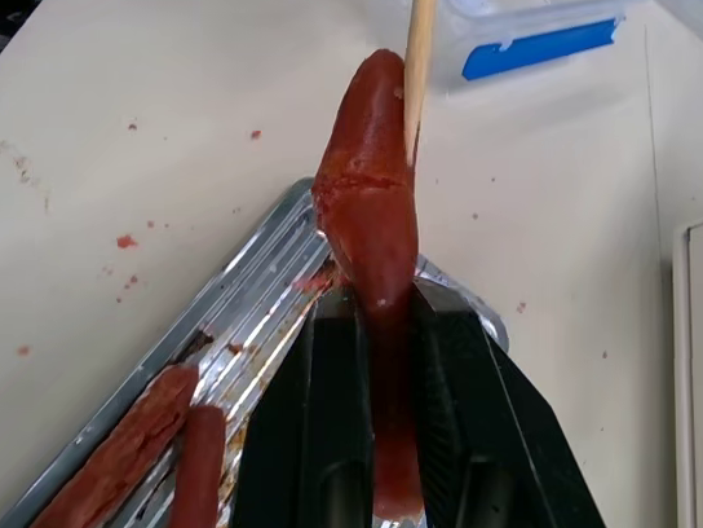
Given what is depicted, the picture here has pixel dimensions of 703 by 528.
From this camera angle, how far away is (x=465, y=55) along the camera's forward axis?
287mm

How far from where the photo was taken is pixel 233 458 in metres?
0.204

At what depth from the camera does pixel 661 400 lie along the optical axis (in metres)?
0.294

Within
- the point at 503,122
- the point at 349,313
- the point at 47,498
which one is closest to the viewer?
the point at 349,313

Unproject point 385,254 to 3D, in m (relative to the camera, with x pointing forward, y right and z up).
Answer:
(0.085, 0.006, 0.002)

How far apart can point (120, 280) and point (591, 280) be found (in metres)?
0.261

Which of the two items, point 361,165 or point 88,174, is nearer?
point 361,165

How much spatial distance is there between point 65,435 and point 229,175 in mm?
130

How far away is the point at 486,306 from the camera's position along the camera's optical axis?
0.889 ft

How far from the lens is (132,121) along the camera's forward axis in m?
0.244

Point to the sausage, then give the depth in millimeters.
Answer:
(370, 223), 85 millimeters

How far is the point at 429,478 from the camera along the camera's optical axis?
0.071 m

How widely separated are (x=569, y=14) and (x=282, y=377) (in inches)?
13.16

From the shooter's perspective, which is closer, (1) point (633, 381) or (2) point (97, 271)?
(2) point (97, 271)

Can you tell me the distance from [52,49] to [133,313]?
0.449ft

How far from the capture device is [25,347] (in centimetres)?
19.5

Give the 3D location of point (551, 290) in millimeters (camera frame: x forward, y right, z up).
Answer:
(296, 116, -15)

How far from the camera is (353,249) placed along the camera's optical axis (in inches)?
3.37
